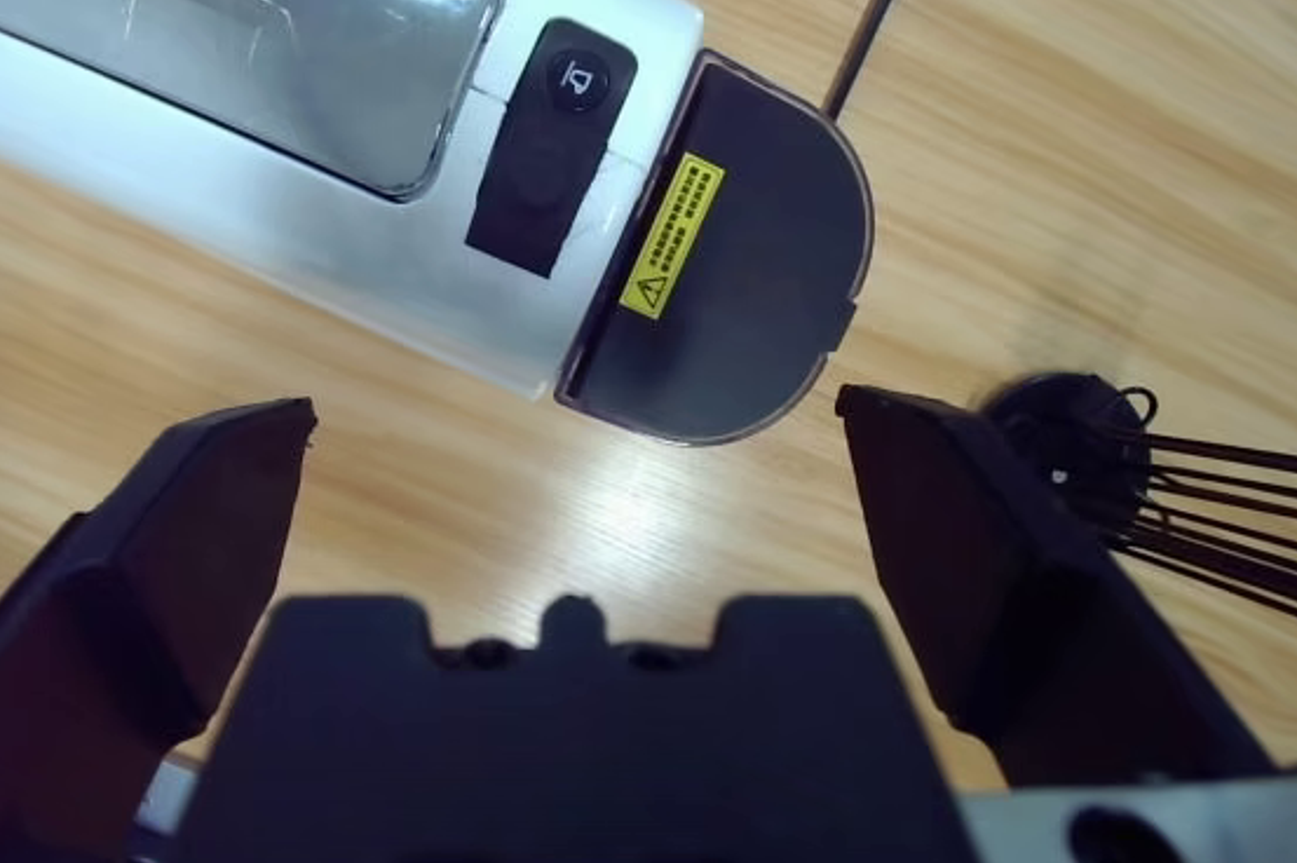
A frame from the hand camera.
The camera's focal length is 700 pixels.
> Given the yellow label and the black button, return the one farther from the camera.
The yellow label
> Planning a pinch grasp on the black button: how wide is it, in m?
0.012 m
